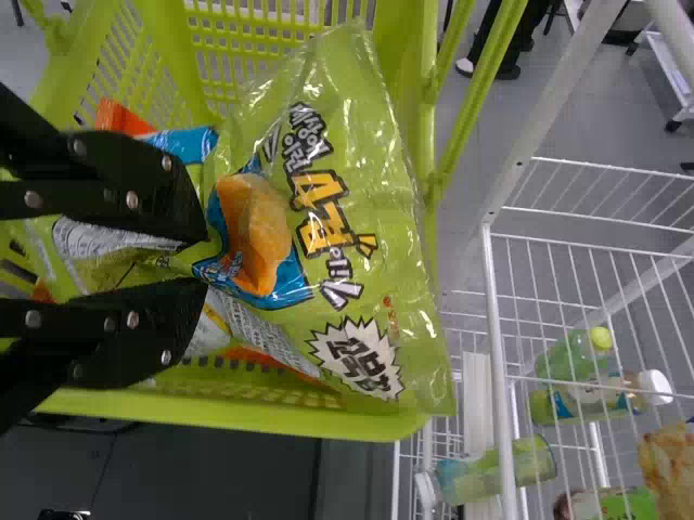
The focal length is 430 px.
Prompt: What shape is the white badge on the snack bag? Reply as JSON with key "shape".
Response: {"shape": "starburst"}

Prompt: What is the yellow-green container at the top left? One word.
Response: Basket

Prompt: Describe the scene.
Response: A black gripper is at a shiny green snack bag with Korean lettering, in a yellow-green plastic basket with other packets. To the right, a white wire rack holds bottles and other packages. The floor is grey, and part of a person's legs and shoes can be seen near the top.

Prompt: What's the distance from my viewpoint to the green snack bag at (374, 228)?
Response: 0.154 meters

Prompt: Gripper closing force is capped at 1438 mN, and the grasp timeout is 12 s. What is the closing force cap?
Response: 1438 mN

